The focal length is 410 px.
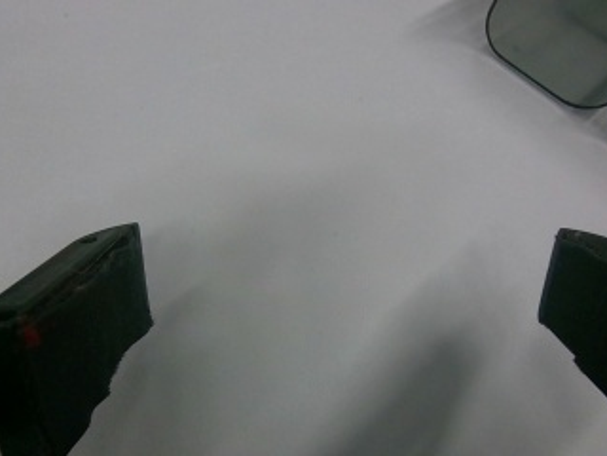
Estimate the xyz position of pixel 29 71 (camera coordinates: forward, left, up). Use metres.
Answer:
(0.141, 0.095, 0.054)

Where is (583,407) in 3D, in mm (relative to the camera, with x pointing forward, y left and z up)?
(110, -75, -48)

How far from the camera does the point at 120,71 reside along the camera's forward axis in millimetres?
147

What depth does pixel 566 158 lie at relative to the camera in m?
0.153

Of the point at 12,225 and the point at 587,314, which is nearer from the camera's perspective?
the point at 587,314

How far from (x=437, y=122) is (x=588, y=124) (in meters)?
0.065

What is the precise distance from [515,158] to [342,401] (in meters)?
0.107

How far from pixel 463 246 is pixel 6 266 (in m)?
0.131

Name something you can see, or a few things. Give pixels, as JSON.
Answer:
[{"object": "tray", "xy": [596, 57]}]

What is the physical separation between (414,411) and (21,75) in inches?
6.43

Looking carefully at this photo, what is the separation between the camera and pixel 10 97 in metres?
0.135

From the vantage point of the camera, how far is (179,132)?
137mm

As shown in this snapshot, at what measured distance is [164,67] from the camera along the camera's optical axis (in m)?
0.150

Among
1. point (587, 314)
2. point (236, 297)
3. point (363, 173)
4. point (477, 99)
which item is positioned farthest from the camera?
point (477, 99)

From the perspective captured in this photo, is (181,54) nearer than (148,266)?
No

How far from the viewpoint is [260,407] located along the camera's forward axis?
0.100 metres

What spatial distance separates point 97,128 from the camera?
0.134 metres

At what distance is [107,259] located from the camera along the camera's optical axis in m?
0.074
